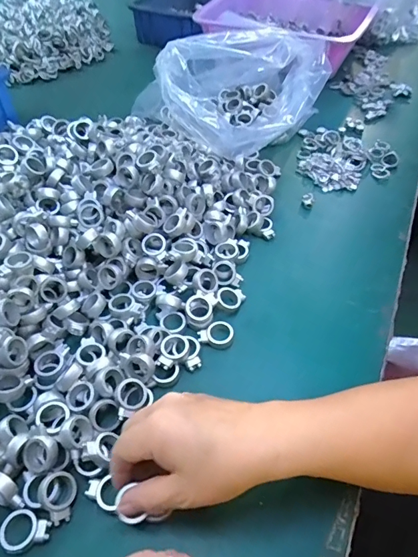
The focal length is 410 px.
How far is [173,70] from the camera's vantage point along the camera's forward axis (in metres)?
0.49

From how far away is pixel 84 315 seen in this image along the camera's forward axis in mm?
405

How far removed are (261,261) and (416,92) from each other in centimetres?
44.1

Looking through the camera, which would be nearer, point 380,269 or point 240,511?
point 240,511

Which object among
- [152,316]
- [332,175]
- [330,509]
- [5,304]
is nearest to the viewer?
[330,509]

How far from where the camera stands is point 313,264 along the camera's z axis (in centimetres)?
46.4

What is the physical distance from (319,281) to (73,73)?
0.65m

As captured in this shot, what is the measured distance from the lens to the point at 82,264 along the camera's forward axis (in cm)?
43.0

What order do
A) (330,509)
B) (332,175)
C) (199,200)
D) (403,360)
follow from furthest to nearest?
(403,360) → (332,175) → (199,200) → (330,509)

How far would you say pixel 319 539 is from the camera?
289 millimetres

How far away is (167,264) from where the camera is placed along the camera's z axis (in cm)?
42.9

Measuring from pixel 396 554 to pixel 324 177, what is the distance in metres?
0.42

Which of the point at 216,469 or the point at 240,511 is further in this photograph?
the point at 240,511

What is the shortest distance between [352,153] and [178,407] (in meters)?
0.46

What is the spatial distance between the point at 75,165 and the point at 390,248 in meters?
0.39

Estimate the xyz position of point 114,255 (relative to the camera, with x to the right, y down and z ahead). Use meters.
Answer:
(-0.098, -0.024, 0.423)

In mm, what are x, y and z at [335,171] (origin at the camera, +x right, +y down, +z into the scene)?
(171, -144, 548)

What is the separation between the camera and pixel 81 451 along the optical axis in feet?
1.01

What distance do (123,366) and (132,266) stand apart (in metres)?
0.11

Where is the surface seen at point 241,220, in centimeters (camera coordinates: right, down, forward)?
(3.8, -6.8, 48.1)

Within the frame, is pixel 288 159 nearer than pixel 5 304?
No

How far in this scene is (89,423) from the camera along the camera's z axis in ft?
1.08

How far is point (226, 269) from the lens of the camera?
0.44 meters
